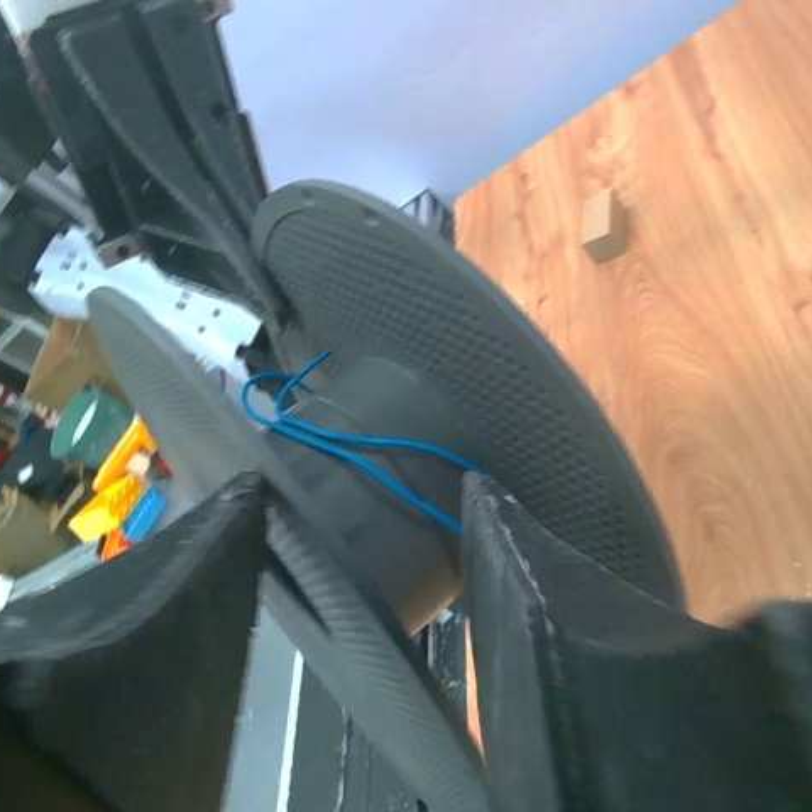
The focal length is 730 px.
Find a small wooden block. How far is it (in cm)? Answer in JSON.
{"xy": [608, 219], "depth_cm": 55.5}
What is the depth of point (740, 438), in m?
0.42
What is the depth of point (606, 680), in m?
0.05
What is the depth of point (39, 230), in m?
0.59
